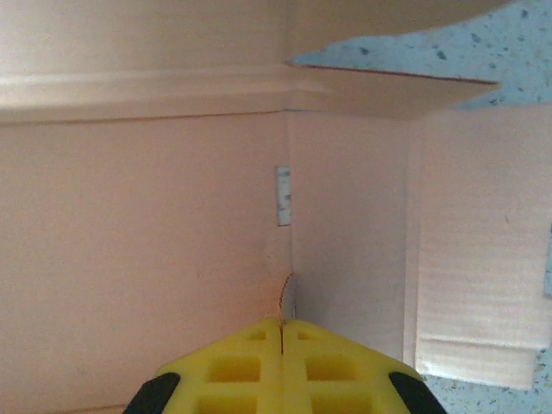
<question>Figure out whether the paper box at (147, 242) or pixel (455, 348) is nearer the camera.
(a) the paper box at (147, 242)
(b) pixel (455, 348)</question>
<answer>a</answer>
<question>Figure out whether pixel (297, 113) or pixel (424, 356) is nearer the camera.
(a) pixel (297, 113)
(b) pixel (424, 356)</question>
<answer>a</answer>
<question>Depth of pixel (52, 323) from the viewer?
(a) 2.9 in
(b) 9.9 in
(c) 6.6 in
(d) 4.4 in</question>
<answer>d</answer>
